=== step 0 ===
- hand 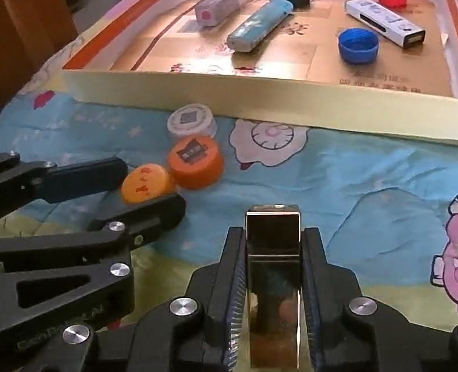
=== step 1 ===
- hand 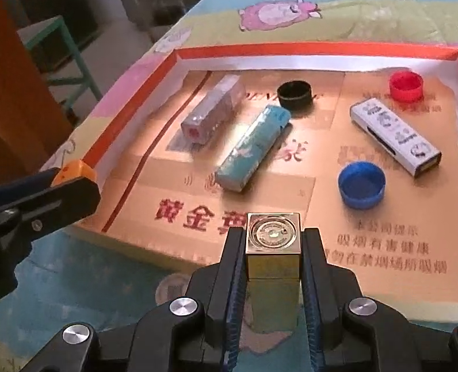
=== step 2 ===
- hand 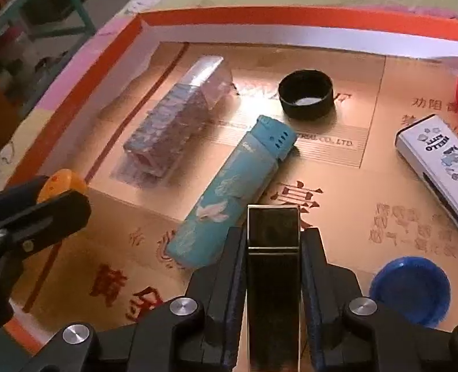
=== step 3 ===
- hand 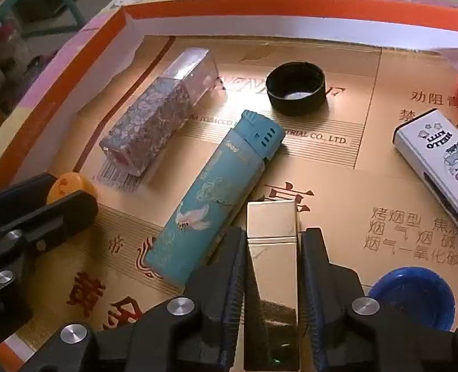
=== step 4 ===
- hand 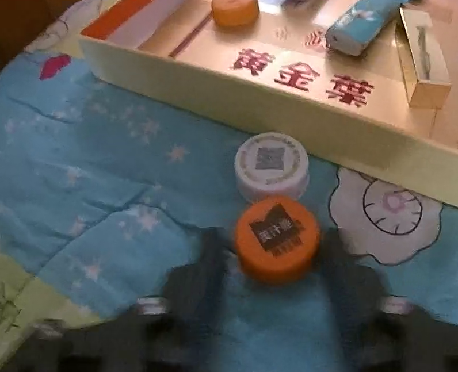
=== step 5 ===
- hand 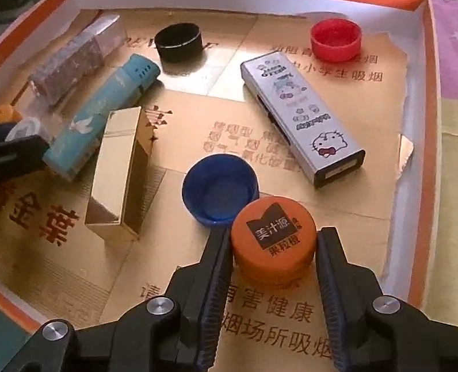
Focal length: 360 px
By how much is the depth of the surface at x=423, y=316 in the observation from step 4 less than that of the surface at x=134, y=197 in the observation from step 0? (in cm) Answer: 11.4
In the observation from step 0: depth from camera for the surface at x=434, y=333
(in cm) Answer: 6.6
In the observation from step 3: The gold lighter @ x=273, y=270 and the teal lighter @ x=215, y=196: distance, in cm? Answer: 4.4
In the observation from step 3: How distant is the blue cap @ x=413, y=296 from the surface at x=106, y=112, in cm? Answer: 19.9
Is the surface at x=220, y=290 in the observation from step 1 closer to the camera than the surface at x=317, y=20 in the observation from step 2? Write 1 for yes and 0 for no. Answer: 1
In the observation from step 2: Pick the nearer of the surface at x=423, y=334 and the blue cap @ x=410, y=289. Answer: surface at x=423, y=334
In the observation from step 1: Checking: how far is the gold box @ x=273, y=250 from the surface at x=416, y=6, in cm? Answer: 43.1
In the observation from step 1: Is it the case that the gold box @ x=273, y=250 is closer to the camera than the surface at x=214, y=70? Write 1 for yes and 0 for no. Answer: 1
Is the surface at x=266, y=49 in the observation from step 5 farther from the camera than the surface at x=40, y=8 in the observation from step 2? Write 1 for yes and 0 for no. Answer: 0
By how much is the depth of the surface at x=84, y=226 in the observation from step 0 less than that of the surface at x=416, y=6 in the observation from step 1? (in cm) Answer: 18.0
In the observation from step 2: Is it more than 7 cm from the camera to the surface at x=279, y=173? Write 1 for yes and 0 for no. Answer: 1
